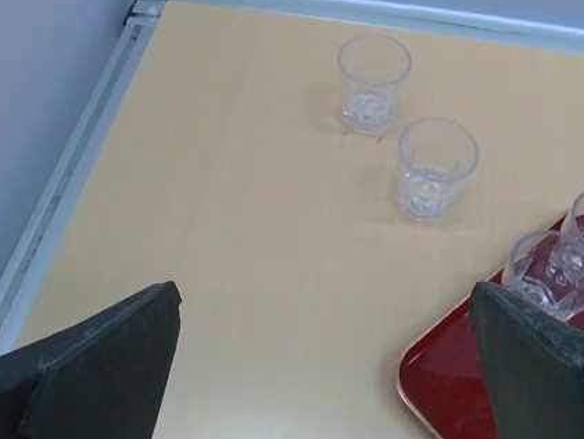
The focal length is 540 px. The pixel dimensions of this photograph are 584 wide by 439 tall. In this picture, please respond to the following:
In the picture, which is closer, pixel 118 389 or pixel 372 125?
pixel 118 389

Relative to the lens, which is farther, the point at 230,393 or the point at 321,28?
the point at 321,28

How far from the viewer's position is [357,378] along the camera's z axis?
0.39 meters

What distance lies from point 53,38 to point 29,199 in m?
0.15

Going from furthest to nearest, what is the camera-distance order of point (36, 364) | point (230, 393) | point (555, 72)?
1. point (555, 72)
2. point (230, 393)
3. point (36, 364)

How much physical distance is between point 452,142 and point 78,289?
12.69 inches

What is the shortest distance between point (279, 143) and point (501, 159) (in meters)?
0.21

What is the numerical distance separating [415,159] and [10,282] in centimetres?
35.5

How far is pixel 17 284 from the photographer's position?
0.47m

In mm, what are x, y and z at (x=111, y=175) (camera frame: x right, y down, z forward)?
(-158, -38, 496)

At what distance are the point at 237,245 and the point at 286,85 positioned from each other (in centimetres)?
18.4

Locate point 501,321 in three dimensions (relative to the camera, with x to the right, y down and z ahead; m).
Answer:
(0.049, 0.024, 0.121)

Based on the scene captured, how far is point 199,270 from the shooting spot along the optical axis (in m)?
0.44

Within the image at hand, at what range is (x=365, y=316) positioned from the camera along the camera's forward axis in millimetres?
418

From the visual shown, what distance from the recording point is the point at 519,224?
456 millimetres

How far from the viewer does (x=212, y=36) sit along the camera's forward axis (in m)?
0.59

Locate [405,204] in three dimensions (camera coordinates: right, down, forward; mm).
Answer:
(98, -12, 459)

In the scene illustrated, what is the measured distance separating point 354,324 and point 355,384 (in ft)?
0.15

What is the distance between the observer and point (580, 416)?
0.08m

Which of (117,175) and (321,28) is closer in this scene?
(117,175)

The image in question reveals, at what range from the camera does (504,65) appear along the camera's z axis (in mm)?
556

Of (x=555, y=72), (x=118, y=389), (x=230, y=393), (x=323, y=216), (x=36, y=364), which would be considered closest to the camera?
(x=36, y=364)

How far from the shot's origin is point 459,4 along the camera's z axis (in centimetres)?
59.5
